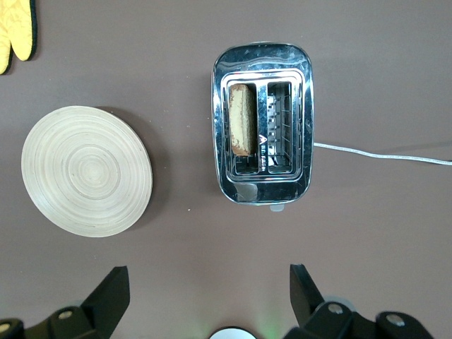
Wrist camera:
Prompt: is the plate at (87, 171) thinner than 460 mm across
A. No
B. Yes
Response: B. Yes

